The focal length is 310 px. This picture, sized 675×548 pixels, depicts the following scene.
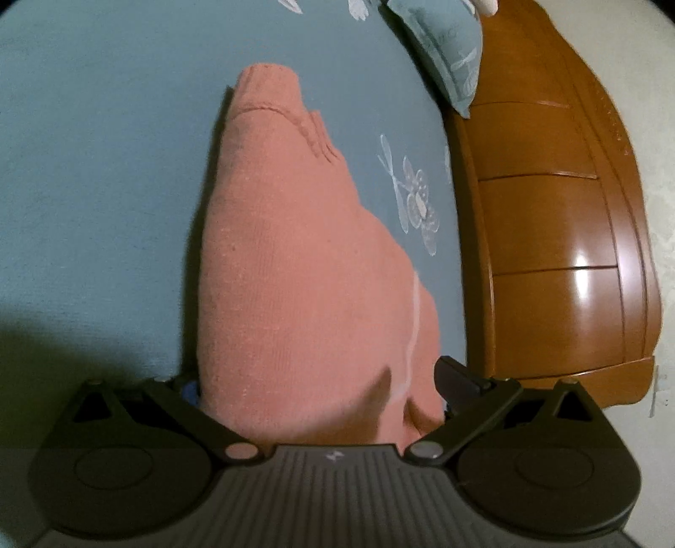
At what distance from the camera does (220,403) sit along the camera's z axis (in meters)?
0.093

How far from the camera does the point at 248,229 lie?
0.099 metres

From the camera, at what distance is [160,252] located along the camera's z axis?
0.113m

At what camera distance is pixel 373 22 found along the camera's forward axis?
40.1 cm

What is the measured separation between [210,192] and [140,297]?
0.061m

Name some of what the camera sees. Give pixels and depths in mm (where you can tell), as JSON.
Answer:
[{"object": "pillow", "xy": [447, 55], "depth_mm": 569}, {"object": "pink sweater", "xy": [304, 261]}, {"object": "blue bed sheet", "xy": [97, 177], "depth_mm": 88}, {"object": "wooden headboard", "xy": [549, 236], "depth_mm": 640}]

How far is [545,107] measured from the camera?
0.672 meters

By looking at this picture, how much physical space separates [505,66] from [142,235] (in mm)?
1121

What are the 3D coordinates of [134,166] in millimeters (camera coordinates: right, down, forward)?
(-82, -48, 102)

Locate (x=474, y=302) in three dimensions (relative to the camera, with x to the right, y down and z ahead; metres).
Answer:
(0.330, 0.043, 0.694)

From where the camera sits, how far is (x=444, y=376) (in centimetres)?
12.5

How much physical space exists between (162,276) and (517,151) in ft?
2.898

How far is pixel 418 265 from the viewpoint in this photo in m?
0.409

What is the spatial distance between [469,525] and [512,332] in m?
0.732

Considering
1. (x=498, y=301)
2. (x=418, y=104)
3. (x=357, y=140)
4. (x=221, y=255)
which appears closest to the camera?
(x=221, y=255)

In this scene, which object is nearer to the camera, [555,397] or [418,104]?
[555,397]

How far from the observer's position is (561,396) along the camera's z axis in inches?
2.83

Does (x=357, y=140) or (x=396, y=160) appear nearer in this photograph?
(x=357, y=140)
